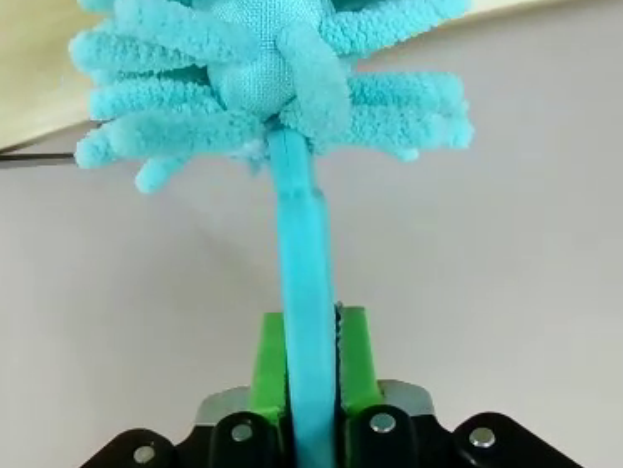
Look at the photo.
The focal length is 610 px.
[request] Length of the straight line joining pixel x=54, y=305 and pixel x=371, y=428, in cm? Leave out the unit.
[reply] 27.1
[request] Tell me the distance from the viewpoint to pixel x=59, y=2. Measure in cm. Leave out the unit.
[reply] 15.0
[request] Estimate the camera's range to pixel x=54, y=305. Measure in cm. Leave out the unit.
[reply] 32.3
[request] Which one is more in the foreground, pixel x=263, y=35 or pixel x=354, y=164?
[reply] pixel x=263, y=35
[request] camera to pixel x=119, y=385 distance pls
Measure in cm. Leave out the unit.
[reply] 33.2
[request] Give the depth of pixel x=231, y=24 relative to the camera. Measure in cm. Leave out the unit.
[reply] 9.5
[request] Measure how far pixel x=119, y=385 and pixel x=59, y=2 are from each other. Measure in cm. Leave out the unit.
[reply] 24.2
